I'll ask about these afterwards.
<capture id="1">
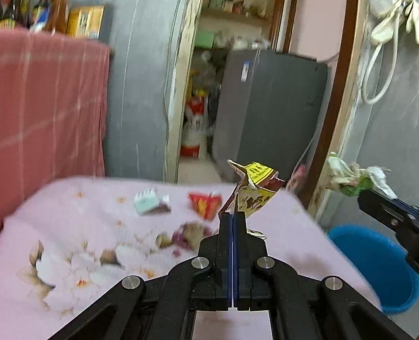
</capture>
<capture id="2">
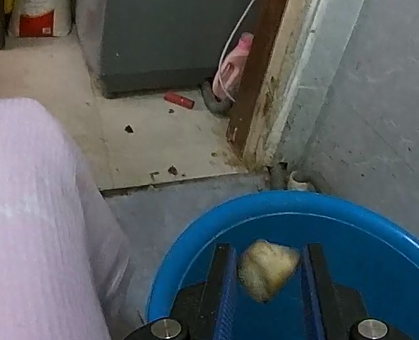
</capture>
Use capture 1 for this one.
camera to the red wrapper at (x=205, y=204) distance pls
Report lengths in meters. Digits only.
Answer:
0.297
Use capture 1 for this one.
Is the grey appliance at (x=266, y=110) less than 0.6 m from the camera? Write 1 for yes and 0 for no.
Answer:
0
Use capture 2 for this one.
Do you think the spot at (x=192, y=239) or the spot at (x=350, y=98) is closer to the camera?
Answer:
spot at (x=192, y=239)
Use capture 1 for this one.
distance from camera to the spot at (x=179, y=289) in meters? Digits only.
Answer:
0.065
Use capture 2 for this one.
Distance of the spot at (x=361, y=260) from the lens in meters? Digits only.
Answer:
0.340
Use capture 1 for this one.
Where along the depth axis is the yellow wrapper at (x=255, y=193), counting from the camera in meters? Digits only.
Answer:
0.139
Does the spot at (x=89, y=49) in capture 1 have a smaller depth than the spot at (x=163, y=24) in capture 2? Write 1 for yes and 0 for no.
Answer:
1
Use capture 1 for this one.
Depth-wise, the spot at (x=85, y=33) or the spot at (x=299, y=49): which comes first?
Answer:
spot at (x=85, y=33)
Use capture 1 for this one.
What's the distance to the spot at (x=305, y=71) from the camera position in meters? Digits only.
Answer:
1.056
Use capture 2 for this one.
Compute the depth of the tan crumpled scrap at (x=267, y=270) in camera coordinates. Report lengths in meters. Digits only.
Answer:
0.120
